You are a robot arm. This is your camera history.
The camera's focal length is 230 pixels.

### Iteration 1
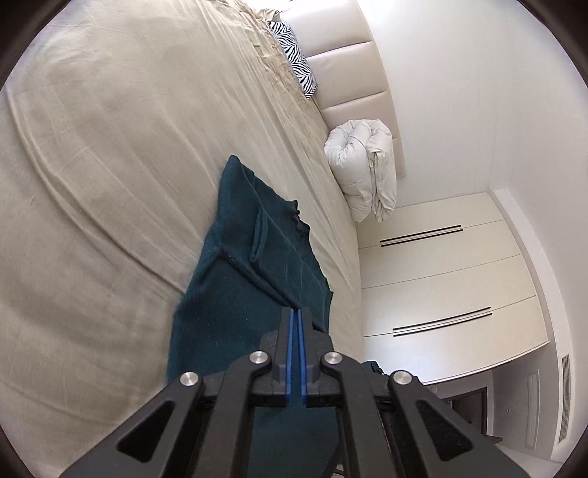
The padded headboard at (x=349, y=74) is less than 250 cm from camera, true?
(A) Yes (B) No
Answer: A
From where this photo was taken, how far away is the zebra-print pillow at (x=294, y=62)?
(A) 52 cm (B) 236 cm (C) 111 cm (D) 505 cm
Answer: C

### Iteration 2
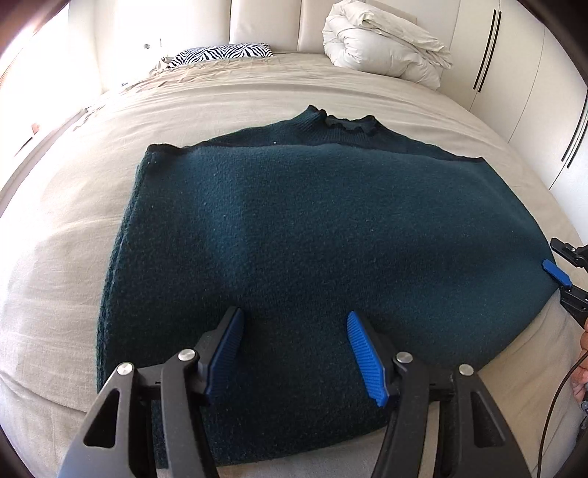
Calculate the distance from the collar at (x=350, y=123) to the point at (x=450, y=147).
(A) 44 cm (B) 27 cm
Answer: B
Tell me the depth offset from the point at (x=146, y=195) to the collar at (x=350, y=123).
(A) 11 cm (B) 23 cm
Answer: A

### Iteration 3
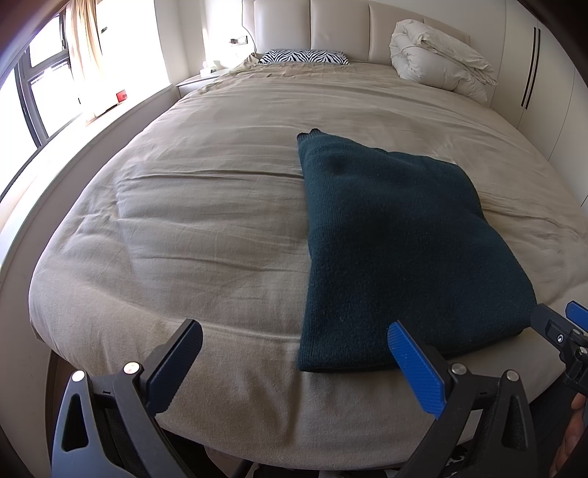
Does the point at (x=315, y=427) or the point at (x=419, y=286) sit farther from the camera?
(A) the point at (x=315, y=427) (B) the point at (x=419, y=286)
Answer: B
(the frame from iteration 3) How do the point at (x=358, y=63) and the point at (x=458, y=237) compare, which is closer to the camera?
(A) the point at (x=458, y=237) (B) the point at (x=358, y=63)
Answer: A
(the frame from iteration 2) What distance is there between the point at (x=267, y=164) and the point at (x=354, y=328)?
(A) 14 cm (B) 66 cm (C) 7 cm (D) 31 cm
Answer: A
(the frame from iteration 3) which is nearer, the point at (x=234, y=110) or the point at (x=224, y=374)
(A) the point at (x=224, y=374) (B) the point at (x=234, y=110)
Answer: A
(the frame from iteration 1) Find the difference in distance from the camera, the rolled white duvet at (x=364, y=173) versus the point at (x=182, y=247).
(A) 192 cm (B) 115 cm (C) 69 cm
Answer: B
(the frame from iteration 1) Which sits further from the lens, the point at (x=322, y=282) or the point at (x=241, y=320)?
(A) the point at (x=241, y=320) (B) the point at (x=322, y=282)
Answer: B
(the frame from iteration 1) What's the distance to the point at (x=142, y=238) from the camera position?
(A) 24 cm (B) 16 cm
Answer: B
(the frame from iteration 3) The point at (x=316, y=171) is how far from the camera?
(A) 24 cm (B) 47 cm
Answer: A
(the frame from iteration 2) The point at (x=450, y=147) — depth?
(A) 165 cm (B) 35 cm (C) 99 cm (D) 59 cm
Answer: B
